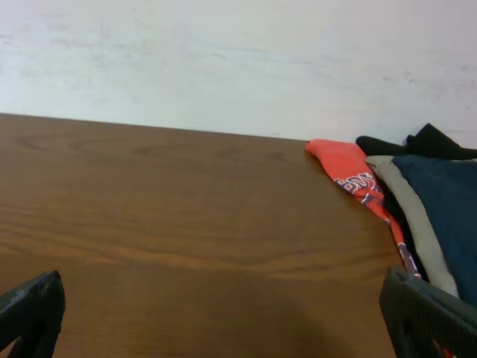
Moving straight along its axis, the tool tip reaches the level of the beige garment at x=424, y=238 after 20.5 cm.
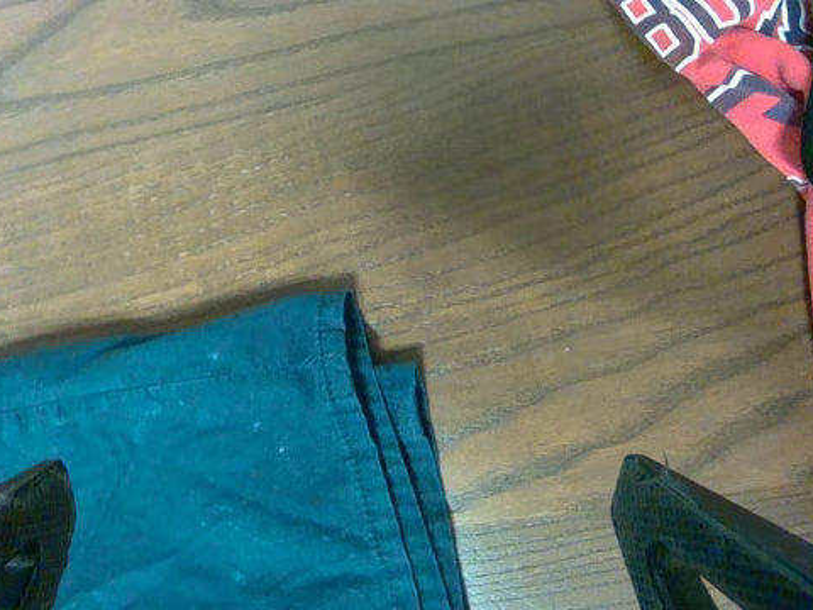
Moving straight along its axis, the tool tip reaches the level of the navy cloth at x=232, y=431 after 12.3 cm.
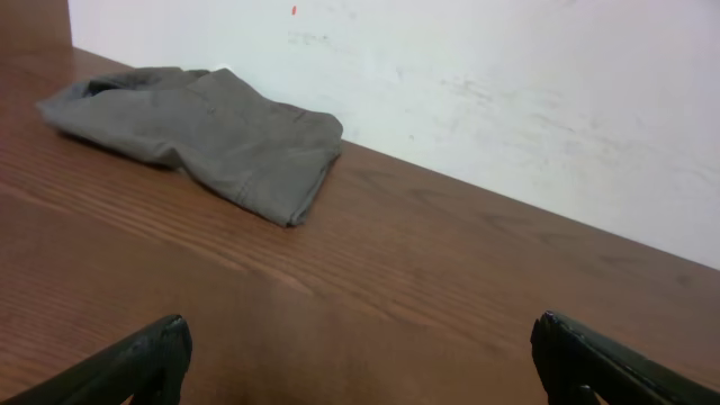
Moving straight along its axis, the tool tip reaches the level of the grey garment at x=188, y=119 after 35.5 cm.
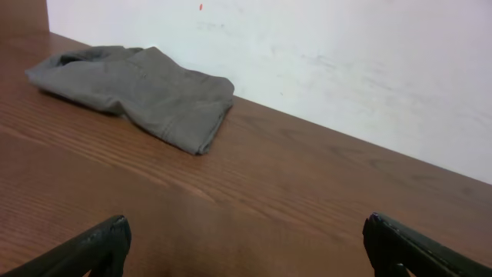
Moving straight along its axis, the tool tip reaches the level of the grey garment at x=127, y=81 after 35.4 cm.
